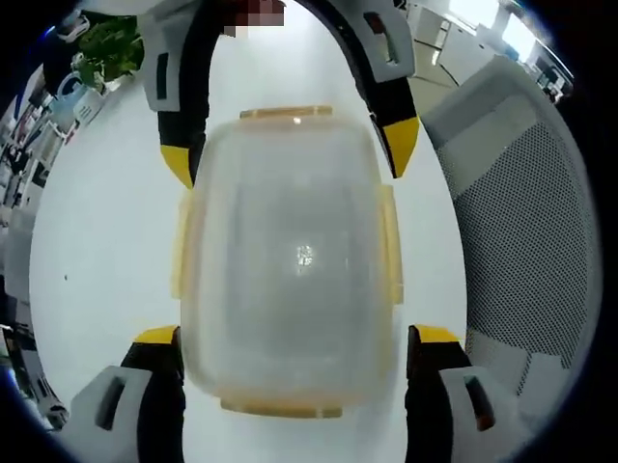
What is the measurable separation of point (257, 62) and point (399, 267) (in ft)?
1.271

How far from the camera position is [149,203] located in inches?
7.64

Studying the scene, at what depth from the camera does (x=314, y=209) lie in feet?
0.545

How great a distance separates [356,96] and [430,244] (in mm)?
207

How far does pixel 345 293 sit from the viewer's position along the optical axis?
14.7cm

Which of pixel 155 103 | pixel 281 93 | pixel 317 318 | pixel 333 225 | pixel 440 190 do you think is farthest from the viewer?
pixel 281 93

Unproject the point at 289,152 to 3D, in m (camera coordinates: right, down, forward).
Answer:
(-0.015, -0.076, 0.181)

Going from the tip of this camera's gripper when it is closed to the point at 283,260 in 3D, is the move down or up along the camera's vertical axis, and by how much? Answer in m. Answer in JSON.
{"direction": "up", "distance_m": 0.030}

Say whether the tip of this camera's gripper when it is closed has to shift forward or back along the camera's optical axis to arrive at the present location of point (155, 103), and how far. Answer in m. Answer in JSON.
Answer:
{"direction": "back", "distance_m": 0.056}

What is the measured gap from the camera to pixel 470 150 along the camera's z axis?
16.9cm

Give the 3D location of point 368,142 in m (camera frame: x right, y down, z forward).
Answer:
(0.069, -0.100, 0.201)

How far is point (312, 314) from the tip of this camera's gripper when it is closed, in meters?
0.021

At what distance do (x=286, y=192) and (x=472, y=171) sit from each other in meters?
0.219

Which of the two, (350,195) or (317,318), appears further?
(350,195)

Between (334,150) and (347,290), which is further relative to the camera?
(334,150)

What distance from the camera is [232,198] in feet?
0.564

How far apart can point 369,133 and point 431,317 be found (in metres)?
0.203

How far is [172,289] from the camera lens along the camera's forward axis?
0.547ft

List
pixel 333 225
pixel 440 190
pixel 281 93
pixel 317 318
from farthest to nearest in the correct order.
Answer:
pixel 281 93 → pixel 440 190 → pixel 333 225 → pixel 317 318

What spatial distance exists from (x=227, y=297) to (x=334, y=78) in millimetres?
311

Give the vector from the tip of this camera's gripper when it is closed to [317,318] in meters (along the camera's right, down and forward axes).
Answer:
(0.011, 0.011, 0.016)

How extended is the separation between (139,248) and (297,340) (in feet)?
0.661

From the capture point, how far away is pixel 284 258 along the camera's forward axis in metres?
0.154

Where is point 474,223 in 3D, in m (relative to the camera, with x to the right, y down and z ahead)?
(0.200, -0.013, 0.180)

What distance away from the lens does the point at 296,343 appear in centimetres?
13.5

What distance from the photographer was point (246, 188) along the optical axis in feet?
0.569

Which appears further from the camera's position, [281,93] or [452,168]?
[281,93]
